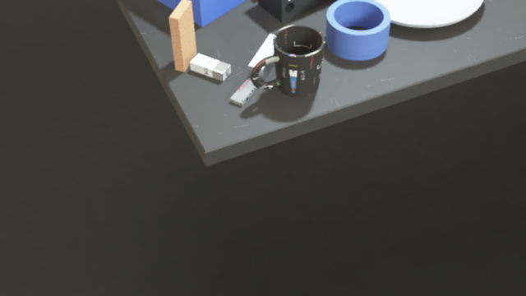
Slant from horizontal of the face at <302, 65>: 86°
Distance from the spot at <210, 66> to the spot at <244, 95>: 7.6 centimetres
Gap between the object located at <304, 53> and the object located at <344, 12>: 5.4 centimetres
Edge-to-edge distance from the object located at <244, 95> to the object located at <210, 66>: 3.2 centimetres
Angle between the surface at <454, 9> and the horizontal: 0°
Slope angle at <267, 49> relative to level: 0°
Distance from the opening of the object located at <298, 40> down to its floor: 7.1 centimetres
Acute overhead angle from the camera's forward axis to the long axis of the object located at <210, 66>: 60°
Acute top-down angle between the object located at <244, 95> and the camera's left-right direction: 60°
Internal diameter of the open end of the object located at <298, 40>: 6.6 centimetres
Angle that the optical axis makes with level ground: 46°
